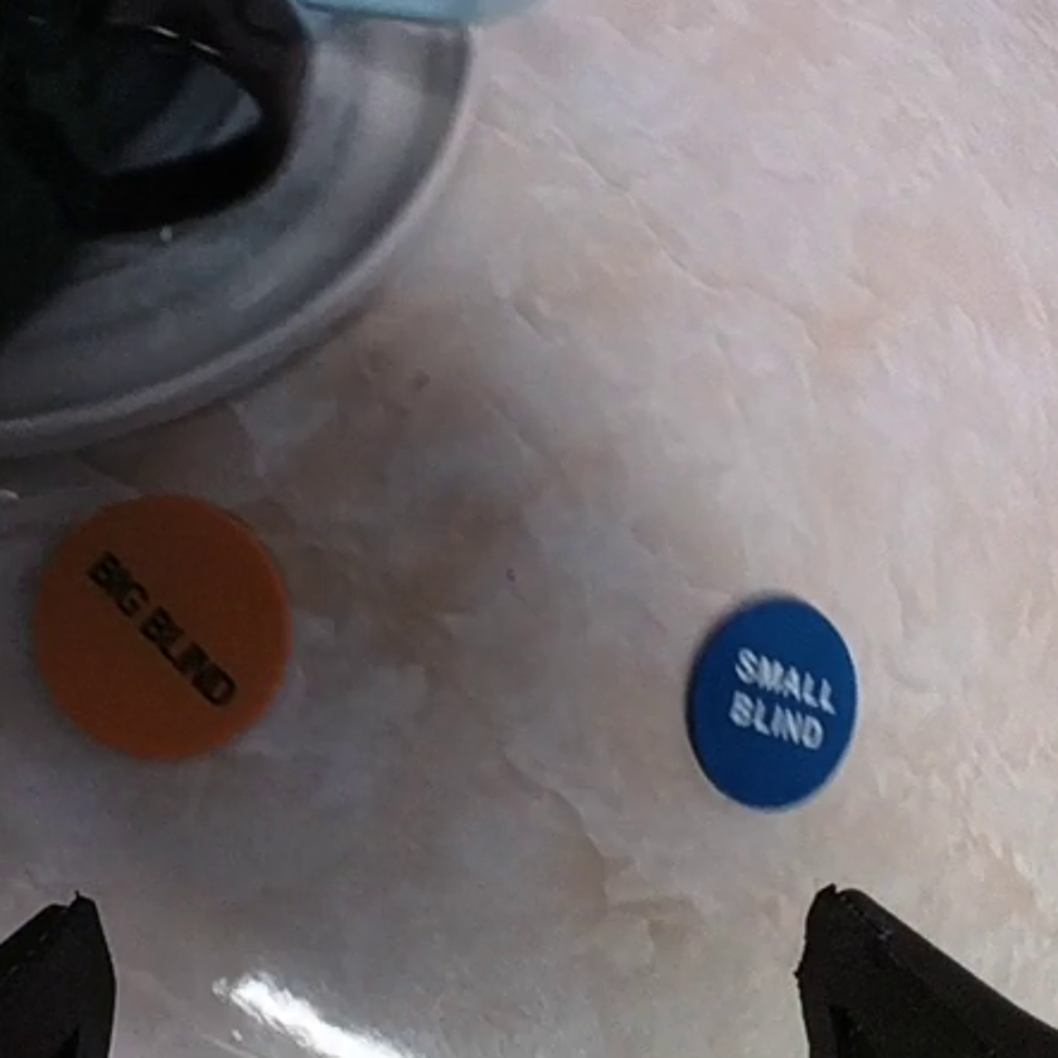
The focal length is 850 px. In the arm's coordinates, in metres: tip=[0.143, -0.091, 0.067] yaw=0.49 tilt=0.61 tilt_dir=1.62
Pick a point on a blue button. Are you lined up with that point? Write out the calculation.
Blue button: at (777, 681)
Spot straight below the gripper: (354, 831)
Offset right in the picture ≈ 0.099 m
Offset up in the picture ≈ 0.023 m
Picture right, in the arm's axes = (cos(yaw), sin(yaw)) = (cos(0.49), sin(0.49)) = (0.882, 0.471)
Picture up, in the arm's axes = (-sin(yaw), cos(yaw)) = (-0.471, 0.882)
Move = offset right * picture right + offset up * picture up = 0.099 * (0.882, 0.471) + 0.023 * (-0.471, 0.882) = (0.076, 0.067) m
New position = tip + move = (0.143, -0.091) + (0.076, 0.067) = (0.219, -0.024) m
Length of the move = sqrt(0.076^2 + 0.067^2) = 0.101 m
Lined up (within 0.02 m)? 0.101 >= 0.02, so no
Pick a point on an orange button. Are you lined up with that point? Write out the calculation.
Orange button: at (161, 607)
Spot straight below the gripper: (354, 831)
Offset right in the picture ≈ -0.036 m
Offset up in the picture ≈ 0.044 m
Picture right, in the arm's axes = (cos(yaw), sin(yaw)) = (cos(0.49), sin(0.49)) = (0.882, 0.471)
Picture up, in the arm's axes = (-sin(yaw), cos(yaw)) = (-0.471, 0.882)
Move = offset right * picture right + offset up * picture up = -0.036 * (0.882, 0.471) + 0.044 * (-0.471, 0.882) = (-0.052, 0.022) m
New position = tip + move = (0.143, -0.091) + (-0.052, 0.022) = (0.091, -0.069) m
Length of the move = sqrt((-0.052)^2 + 0.022^2) = 0.056 m
Lined up (within 0.02 m)? 0.056 >= 0.02, so no
